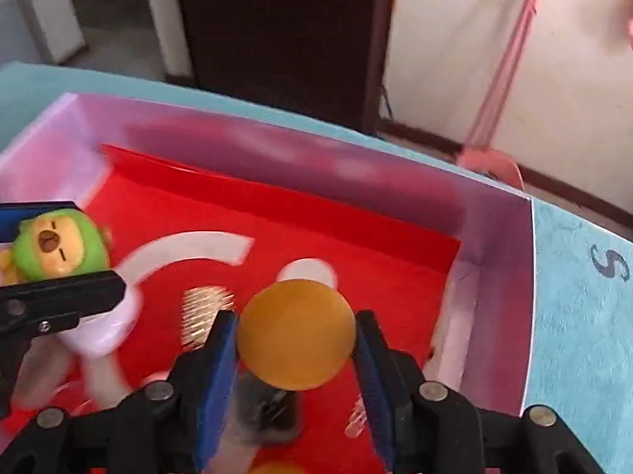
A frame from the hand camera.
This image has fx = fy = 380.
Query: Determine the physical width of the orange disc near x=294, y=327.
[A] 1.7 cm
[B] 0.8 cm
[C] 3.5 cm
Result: C
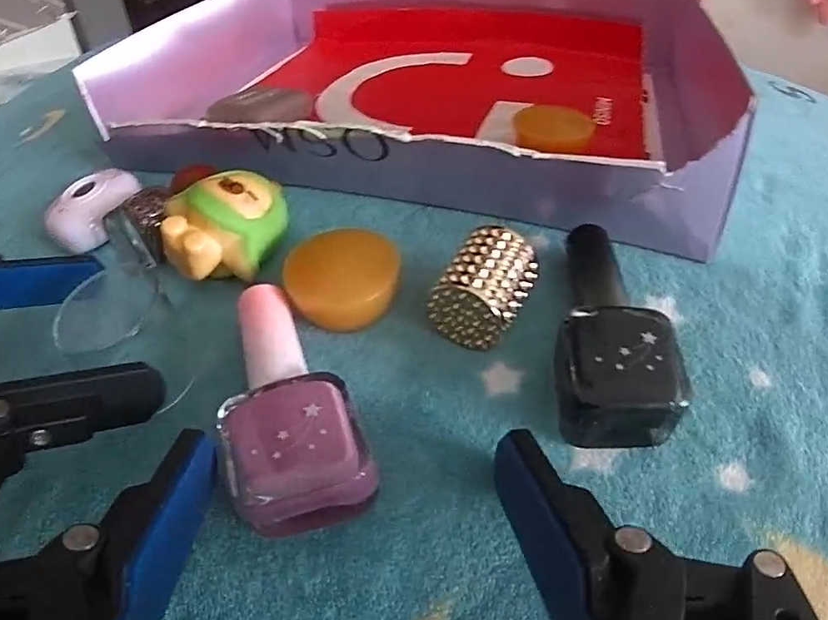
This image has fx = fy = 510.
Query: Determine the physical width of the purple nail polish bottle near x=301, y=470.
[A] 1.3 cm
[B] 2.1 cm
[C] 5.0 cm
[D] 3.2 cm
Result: D
